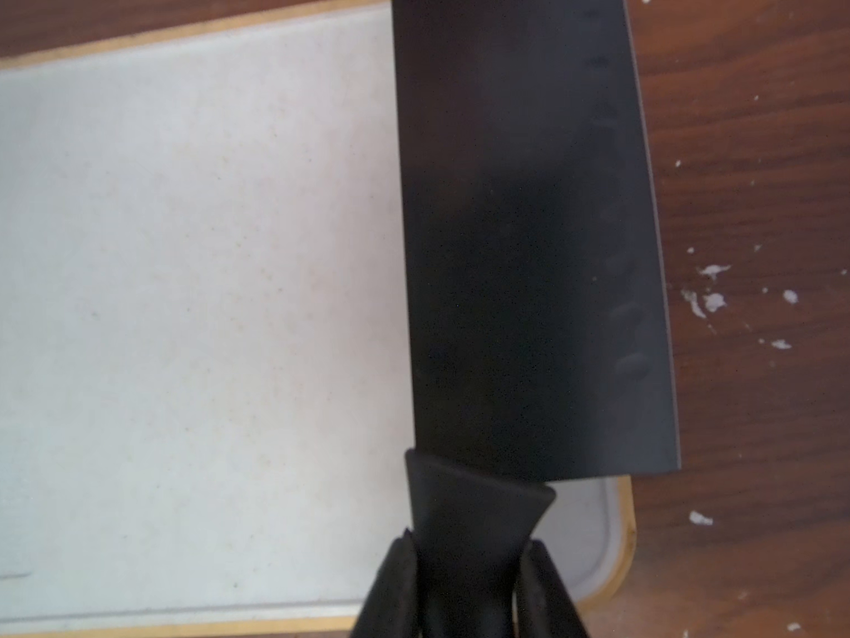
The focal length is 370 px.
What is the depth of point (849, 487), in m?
0.12
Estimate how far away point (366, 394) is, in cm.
13.2
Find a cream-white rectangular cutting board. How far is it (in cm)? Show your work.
Location: (166, 289)
Edge pixels: (134, 37), (165, 634)
Apparent span = √((165 - 134)² + (634 - 37)²) = 598 px
True span ≈ 21.4 cm
Depth = focal length × true span / apparent span = 370 × 21.4 / 598 = 13.2 cm
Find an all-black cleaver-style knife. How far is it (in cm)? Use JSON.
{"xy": [529, 231], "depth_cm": 10.3}
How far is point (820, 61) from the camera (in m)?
0.13
